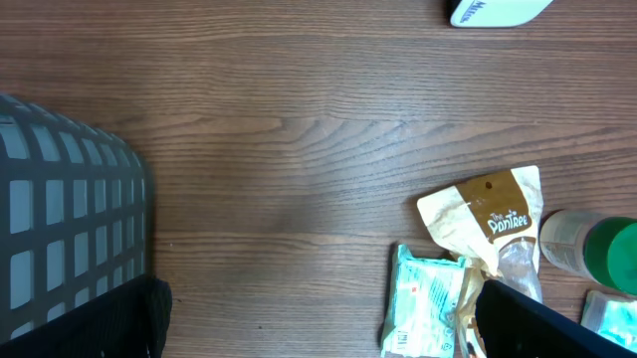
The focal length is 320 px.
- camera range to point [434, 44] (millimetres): 348
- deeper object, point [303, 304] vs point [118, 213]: point [303, 304]
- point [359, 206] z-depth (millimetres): 349
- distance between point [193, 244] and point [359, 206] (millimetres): 183
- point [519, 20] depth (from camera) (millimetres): 328
